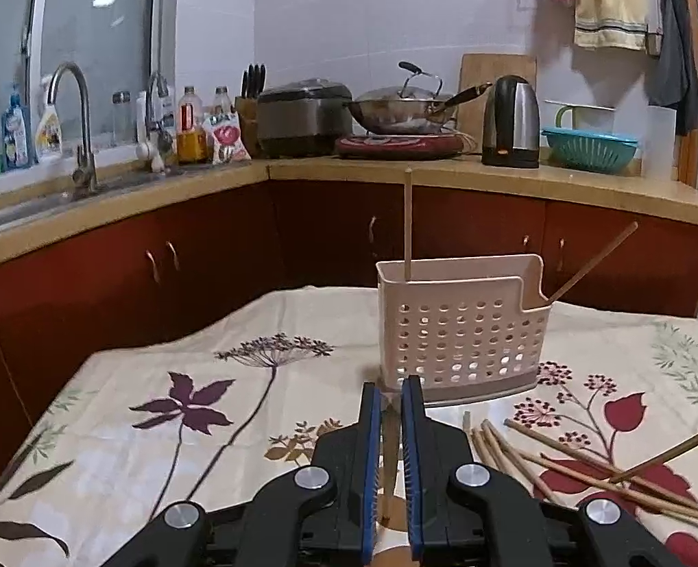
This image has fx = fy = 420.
**Question:** Answer this for the image: the utensil holder near x=458, y=325 closer to the camera than the spot at x=565, y=73? Answer yes or no.
**Answer:** Yes.

**Question:** Can you tell me which is farther away, the L-shaped countertop near x=592, y=182 or the table near x=126, y=445?
**Answer:** The L-shaped countertop.

**Question:** Give the depth of the spot at x=176, y=371 relative to the camera. I need it in inches.
**Answer:** 20.1 inches.

